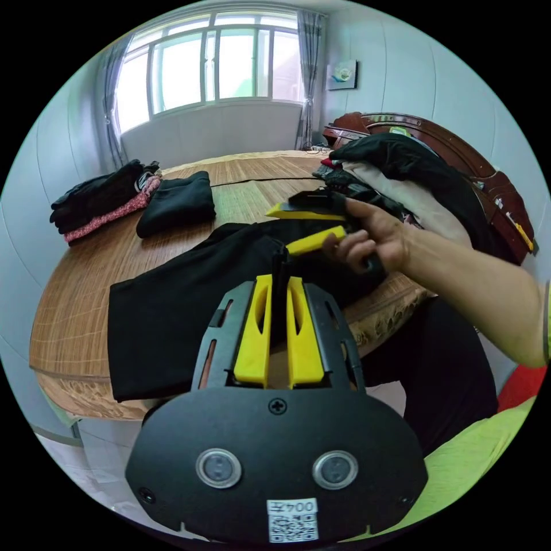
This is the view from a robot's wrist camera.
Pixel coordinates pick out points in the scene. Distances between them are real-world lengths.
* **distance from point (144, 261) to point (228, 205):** 44.2 centimeters
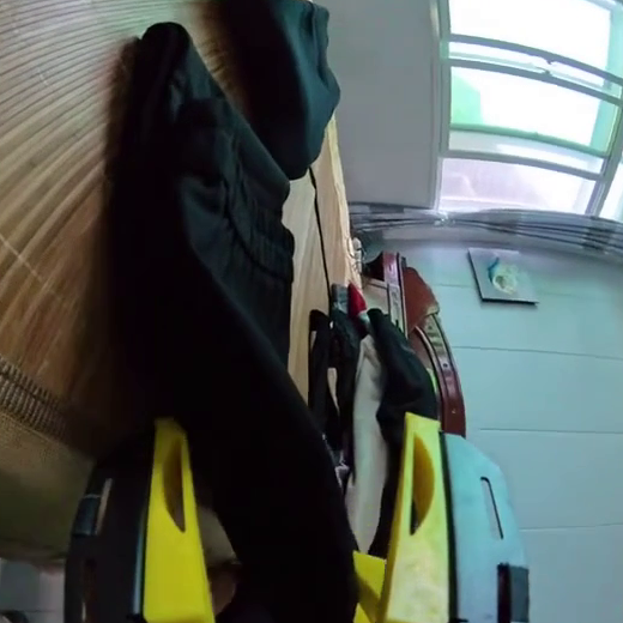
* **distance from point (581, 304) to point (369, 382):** 332.7 centimeters
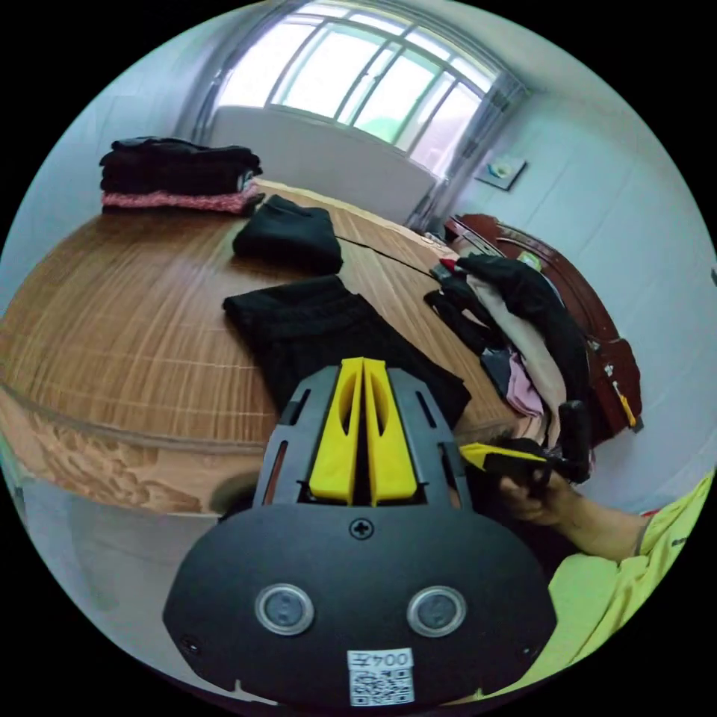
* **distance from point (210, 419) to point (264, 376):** 11.8 centimeters
